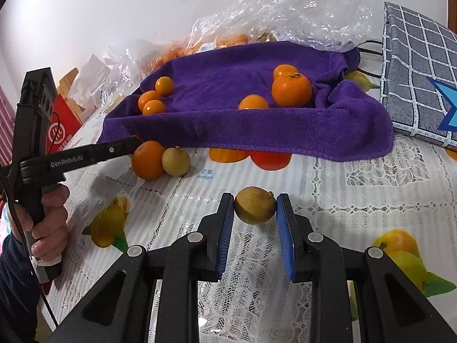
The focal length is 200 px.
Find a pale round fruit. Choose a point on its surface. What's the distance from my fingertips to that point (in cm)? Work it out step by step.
Where the fingertips would meet: pixel (257, 203), depth: about 12.9 cm
Pale round fruit: pixel (176, 162), depth: about 17.7 cm
Ahead = object depth - fingertip depth = 17.7 - 12.9 = 4.8 cm
Right of the fingertips: about -7.5 cm
Down from the fingertips: about -2.3 cm
Total distance = sqrt(ahead^2 + right^2 + down^2) = sqrt(4.8^2 + (-7.5)^2 + (-2.3)^2) = 9.2 cm
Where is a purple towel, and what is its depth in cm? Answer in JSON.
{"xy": [344, 124], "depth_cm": 14.4}
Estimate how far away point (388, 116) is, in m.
0.150
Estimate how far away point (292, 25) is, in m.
0.304
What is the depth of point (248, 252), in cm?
12.1
